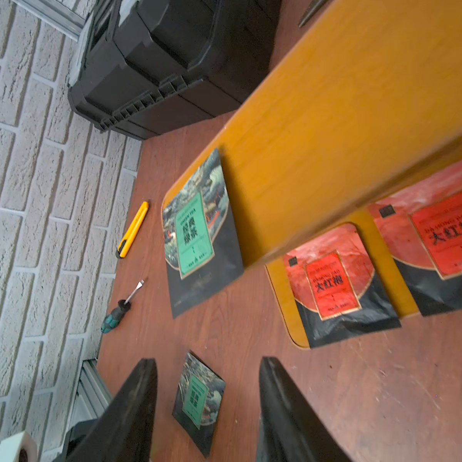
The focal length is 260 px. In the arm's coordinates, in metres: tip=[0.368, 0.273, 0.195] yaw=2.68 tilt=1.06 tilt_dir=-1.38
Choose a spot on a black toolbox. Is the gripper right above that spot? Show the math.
Black toolbox: at (171, 63)
Spot straight below the gripper: (376, 342)
Gap right in the picture ≈ -0.131 m
Gap up in the picture ≈ 0.286 m
Picture right, in the arm's axes = (cos(yaw), sin(yaw)) = (cos(2.68), sin(2.68)) = (-0.895, 0.445)
Picture up, in the arm's axes = (-sin(yaw), cos(yaw)) = (-0.445, -0.895)
Move = gap right × picture right + gap up × picture up = -0.131 × (-0.895, 0.445) + 0.286 × (-0.445, -0.895) = (-0.010, -0.314) m
Goal = tip + move = (0.368, 0.273) + (-0.010, -0.314) = (0.358, -0.041) m
Distance to move = √((-0.010)² + (-0.314)²) = 0.314 m
Lined up (within 0.02 m)? 0.314 ≥ 0.02, so no
